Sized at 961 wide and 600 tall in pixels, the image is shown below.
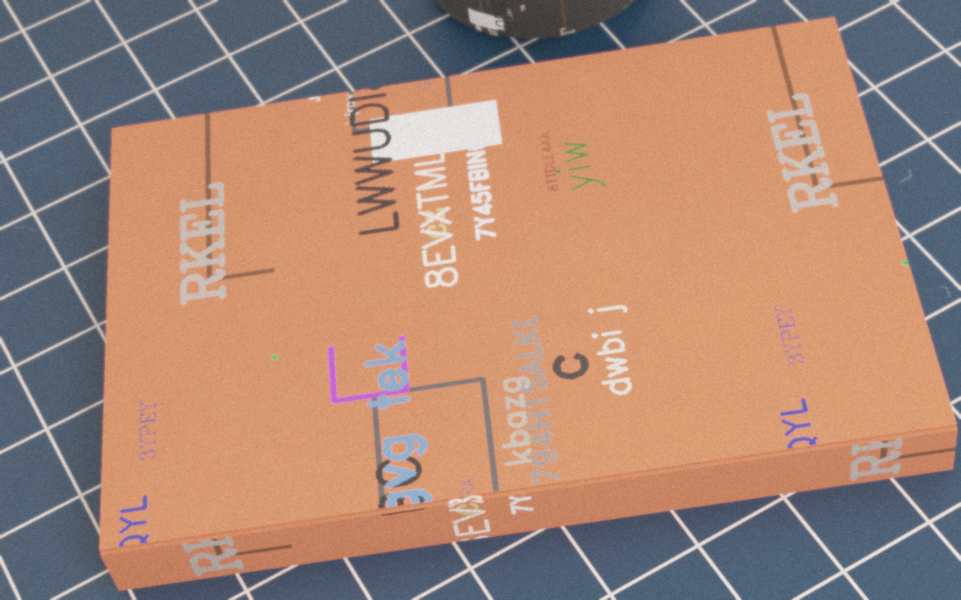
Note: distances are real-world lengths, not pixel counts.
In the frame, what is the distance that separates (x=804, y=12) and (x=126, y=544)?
0.872 ft

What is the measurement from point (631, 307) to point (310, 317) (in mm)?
86

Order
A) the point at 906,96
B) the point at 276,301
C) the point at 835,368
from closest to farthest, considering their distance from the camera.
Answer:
the point at 835,368 < the point at 276,301 < the point at 906,96

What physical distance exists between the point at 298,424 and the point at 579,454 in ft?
0.24

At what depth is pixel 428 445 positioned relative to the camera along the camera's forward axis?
0.50 metres

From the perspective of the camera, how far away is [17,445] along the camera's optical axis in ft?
1.78

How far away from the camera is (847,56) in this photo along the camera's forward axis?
595 mm

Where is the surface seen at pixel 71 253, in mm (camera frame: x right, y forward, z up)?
(-120, 584, 14)

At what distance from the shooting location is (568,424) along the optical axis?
50.2cm

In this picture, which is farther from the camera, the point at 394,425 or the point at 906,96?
the point at 906,96

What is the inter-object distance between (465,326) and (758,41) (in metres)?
0.13

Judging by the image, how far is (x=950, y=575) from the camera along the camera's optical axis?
48.4cm

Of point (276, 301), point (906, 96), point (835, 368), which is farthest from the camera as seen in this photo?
point (906, 96)

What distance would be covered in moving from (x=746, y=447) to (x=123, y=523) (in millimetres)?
158

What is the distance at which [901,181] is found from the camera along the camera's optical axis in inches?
22.16

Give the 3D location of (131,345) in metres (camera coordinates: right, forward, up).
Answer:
(-0.094, 0.535, -0.012)

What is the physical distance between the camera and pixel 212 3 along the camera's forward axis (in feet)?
2.11

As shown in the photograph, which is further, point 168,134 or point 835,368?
point 168,134

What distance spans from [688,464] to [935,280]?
99 mm

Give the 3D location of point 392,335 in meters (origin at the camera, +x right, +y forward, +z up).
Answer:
(-0.023, 0.527, -0.009)

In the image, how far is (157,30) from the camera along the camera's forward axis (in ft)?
2.10

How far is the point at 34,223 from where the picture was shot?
0.59m
